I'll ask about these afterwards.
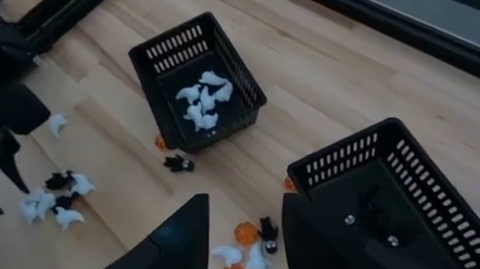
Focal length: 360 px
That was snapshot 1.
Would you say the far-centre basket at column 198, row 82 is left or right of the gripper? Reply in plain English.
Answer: To center on the far-centre basket at column 198, row 82, the arm must translate left.
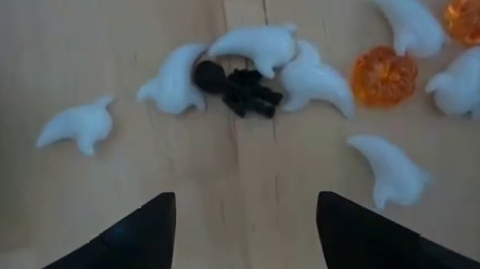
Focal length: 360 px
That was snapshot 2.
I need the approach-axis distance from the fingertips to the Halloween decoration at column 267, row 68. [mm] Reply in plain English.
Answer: The along-axis distance from the fingertips to the Halloween decoration at column 267, row 68 works out to 35 mm.
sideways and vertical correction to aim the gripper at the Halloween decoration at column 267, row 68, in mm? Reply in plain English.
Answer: Before approaching the Halloween decoration at column 267, row 68, the arm must first move 10 mm right and 36 mm up.
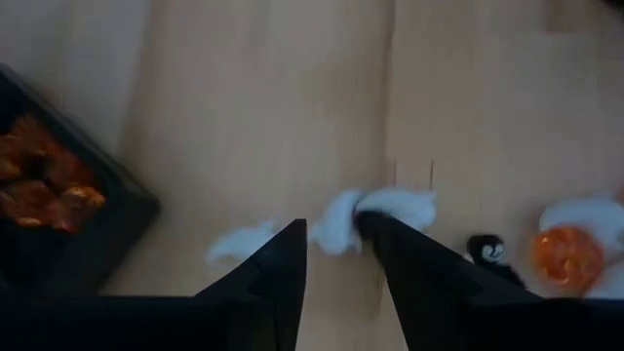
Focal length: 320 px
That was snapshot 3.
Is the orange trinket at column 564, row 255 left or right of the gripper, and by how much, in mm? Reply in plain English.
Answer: With respect to the gripper tips, the lateral displacement of the orange trinket at column 564, row 255 is 89 mm right.
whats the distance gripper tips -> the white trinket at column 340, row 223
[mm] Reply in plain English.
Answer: Straight-line range from the fingertips to the white trinket at column 340, row 223: 29 mm.
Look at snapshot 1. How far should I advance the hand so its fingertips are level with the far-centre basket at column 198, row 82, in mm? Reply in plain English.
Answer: The approach-axis offset between the TCP and the far-centre basket at column 198, row 82 is 355 mm.
